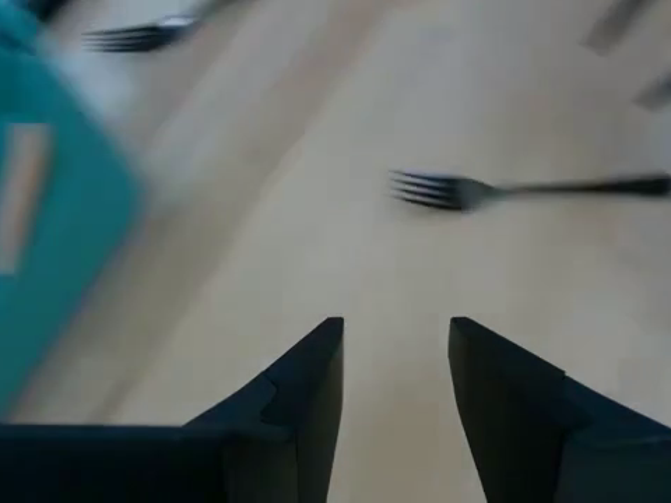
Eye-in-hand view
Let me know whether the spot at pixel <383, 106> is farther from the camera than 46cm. no
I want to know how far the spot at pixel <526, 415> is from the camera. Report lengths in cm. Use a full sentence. The spot at pixel <526, 415> is at a depth of 6.7cm.
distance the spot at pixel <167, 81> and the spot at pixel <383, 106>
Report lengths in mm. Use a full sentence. The estimated distance from the spot at pixel <383, 106> to the spot at pixel <167, 81> is 161mm.
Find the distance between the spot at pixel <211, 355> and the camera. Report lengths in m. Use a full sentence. The distance from the camera to the spot at pixel <211, 355> is 0.270m.
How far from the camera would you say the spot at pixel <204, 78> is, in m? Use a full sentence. The spot at pixel <204, 78> sits 0.333m from the camera.
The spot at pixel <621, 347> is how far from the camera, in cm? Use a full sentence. Relative to the camera, the spot at pixel <621, 347> sits at a depth of 24.4cm.
